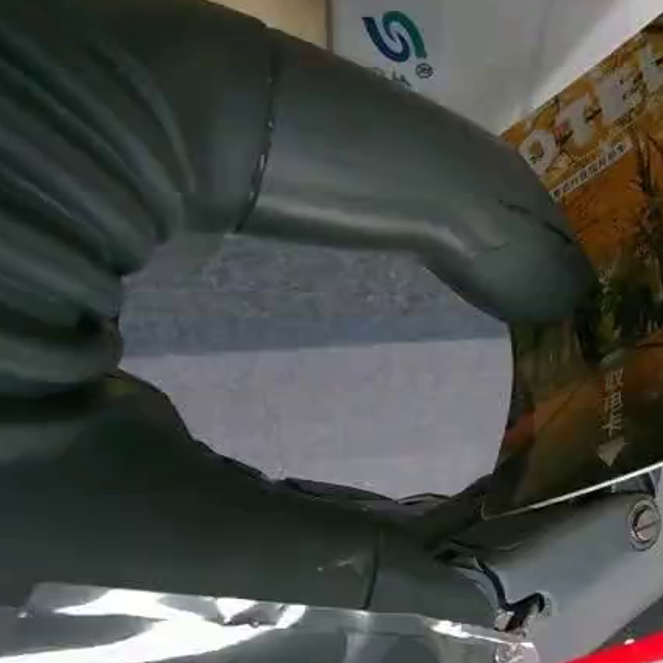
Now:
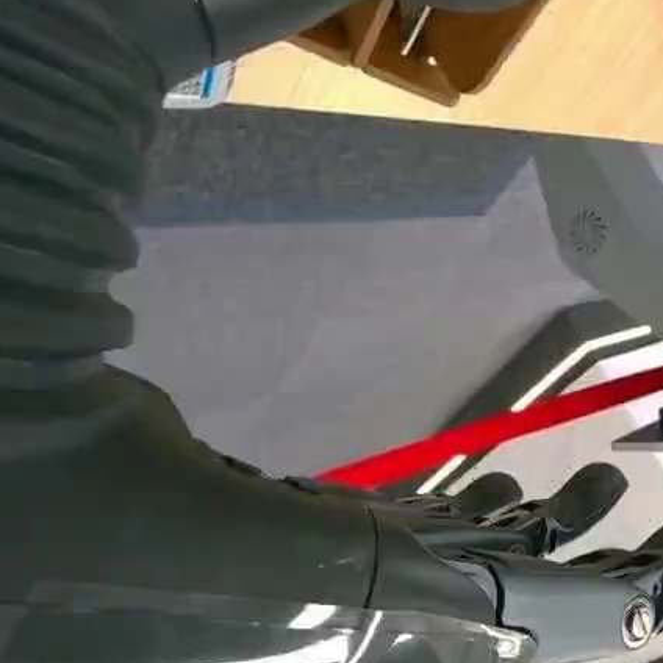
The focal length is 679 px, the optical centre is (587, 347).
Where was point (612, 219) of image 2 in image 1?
out of view
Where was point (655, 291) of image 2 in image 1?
out of view
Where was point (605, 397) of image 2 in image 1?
out of view
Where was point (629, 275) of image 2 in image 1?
out of view
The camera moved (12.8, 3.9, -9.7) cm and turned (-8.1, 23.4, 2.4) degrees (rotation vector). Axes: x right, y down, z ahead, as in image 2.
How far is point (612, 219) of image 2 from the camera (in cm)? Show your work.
Match in image 1: out of view, so can't triangulate
Depth ≈ 133.0 cm
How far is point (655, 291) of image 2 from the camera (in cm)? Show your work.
Match in image 1: out of view, so can't triangulate
Depth ≈ 128.7 cm
